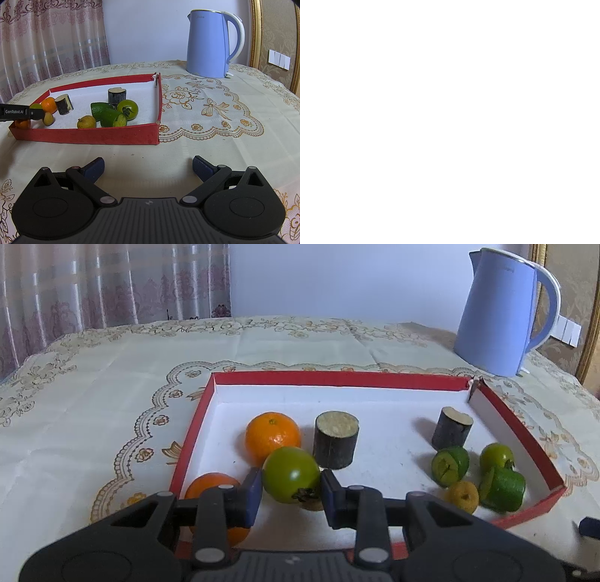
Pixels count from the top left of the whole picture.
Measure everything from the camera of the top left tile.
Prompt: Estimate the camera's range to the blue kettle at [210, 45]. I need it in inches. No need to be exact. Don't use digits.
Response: Fourteen inches

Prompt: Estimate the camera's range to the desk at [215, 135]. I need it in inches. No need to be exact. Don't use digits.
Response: Seven inches

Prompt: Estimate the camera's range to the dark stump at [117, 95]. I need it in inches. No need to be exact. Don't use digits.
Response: Ten inches

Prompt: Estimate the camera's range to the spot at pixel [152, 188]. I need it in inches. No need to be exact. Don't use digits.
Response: Five inches

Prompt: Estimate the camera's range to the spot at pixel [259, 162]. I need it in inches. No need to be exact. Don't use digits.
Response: Five inches

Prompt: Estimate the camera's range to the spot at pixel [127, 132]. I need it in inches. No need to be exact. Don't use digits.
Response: Seven inches

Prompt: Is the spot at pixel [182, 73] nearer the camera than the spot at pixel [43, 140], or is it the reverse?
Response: The spot at pixel [43, 140]

